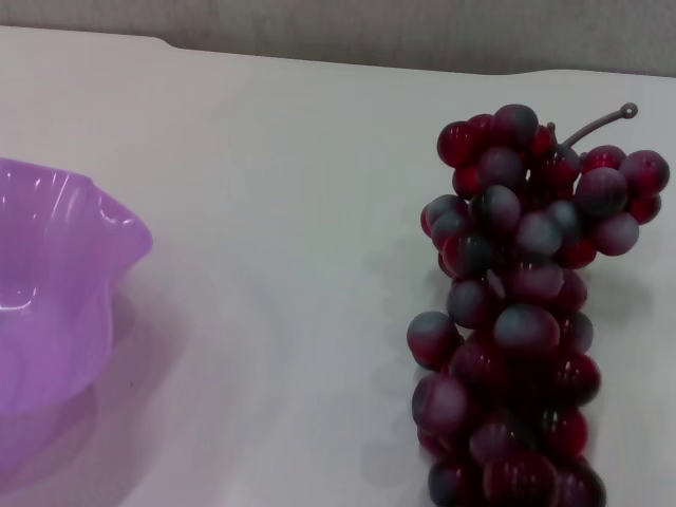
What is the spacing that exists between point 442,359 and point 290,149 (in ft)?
0.790

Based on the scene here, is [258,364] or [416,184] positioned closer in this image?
[258,364]

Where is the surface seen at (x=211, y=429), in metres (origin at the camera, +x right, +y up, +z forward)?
(-0.051, -0.067, 0.245)

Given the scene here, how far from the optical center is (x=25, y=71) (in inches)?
24.31

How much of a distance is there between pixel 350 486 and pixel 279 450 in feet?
0.101

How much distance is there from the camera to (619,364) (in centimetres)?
25.5

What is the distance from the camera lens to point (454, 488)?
0.637ft

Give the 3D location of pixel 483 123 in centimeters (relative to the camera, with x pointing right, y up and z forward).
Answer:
(5.4, 5.2, 25.2)

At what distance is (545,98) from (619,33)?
0.078 meters

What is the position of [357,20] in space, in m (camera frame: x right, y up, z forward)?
(0.011, 0.205, 0.562)

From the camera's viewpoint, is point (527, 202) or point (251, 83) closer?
point (527, 202)

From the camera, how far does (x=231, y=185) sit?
401 mm

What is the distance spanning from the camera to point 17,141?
481 millimetres

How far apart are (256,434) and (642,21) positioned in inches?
16.12

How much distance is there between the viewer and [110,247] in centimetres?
28.0

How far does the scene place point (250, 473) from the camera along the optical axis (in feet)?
0.747

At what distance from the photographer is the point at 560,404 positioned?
0.201m

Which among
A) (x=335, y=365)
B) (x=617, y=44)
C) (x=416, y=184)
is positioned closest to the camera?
(x=335, y=365)

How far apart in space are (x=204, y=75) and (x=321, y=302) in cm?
34.1

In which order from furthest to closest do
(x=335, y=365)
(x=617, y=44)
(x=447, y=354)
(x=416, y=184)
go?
1. (x=617, y=44)
2. (x=416, y=184)
3. (x=335, y=365)
4. (x=447, y=354)

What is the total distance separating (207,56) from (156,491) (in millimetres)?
468

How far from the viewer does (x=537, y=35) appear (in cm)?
50.4

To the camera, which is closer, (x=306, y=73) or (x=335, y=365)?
(x=335, y=365)
